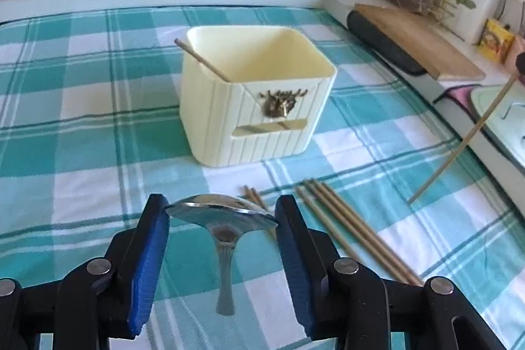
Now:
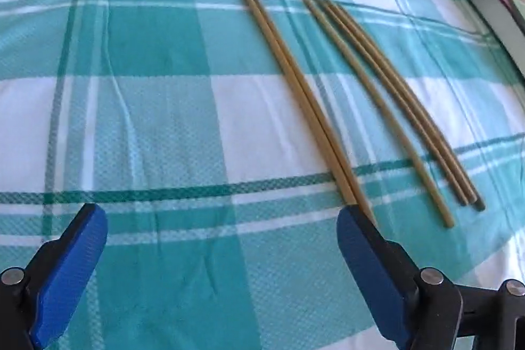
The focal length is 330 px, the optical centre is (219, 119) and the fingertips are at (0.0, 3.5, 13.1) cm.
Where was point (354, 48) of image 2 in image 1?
[338, 222]
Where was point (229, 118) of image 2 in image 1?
[263, 309]
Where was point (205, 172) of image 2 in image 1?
[255, 348]
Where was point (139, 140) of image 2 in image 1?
[210, 338]
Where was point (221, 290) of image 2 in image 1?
out of view
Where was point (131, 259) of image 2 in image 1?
out of view
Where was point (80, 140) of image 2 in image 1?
[173, 346]
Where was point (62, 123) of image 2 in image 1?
[157, 337]
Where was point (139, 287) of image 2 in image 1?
out of view
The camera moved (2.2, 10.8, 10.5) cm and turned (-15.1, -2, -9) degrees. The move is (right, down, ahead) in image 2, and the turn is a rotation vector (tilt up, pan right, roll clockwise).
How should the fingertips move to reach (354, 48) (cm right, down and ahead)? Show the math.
Same point in image 1: (338, 222)
Lens distortion: too large to triangulate
Estimated depth ≈ 26.8 cm
Right of the camera ≈ 11.8 cm
Down from the camera ≈ -6.3 cm
From the fingertips = (right, down, depth) - fingertips = (11.8, -6.3, 26.8) - (0.0, 3.5, 13.1) = (11.8, -9.8, 13.7) cm
Would the fingertips close on that exact spot? no
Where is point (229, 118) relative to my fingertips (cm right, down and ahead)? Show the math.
Same point in image 1: (263, 309)
Lens distortion: too large to triangulate
Estimated depth ≈ 20.1 cm
Right of the camera = (x - centre x) × depth / focal length = (229 - 219) × 20.1 / 330 = 0.6 cm
Down from the camera = (y - centre y) × depth / focal length = (118 - 119) × 20.1 / 330 = -0.1 cm
From the fingertips = (right, down, depth) - fingertips = (0.6, -0.1, 20.1) - (0.0, 3.5, 13.1) = (0.6, -3.6, 7.0) cm
Would the fingertips close on that exact spot? no
